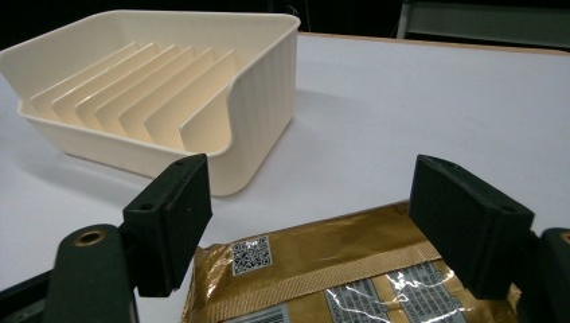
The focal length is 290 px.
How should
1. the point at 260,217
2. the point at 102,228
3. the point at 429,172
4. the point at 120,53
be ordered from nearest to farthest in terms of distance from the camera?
1. the point at 102,228
2. the point at 429,172
3. the point at 260,217
4. the point at 120,53

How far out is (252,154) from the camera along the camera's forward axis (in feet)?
0.701

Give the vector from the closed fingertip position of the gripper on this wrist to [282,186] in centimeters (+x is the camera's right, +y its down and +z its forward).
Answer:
(-1.0, 1.3, 11.3)

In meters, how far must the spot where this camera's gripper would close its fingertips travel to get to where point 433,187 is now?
0.044

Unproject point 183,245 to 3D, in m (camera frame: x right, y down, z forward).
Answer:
(-0.026, 0.022, 0.077)

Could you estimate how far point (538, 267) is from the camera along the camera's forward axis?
0.201ft

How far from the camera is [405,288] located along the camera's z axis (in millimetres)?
134

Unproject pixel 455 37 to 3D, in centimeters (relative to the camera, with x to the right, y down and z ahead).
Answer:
(86.4, -62.8, 146.9)

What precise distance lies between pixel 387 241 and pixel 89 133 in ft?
0.723

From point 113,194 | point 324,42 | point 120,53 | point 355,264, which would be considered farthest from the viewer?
point 324,42

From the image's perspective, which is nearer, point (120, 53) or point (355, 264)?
point (355, 264)

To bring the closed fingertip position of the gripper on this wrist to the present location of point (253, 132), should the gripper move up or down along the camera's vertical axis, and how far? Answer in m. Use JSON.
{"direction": "up", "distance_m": 0.027}

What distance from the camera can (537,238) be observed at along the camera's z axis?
0.066m

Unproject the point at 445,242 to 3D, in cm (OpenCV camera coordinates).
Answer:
(4.6, 2.3, 8.3)

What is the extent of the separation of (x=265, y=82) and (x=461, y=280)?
0.537 feet

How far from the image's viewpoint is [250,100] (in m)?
0.189

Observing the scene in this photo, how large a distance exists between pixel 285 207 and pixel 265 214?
0.60 inches

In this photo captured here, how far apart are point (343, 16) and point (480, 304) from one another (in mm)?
1768

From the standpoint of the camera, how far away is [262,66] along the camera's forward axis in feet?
0.627

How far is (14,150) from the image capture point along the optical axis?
295 millimetres

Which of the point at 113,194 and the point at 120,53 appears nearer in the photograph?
the point at 113,194

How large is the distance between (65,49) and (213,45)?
14.1cm

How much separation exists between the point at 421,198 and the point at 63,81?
0.318 m

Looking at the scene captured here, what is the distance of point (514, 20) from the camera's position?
4.243ft

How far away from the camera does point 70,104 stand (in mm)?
252

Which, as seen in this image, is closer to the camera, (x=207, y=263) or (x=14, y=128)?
(x=207, y=263)

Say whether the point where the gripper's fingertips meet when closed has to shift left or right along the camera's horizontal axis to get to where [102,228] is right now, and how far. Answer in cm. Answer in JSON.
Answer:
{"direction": "left", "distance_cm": 5.1}
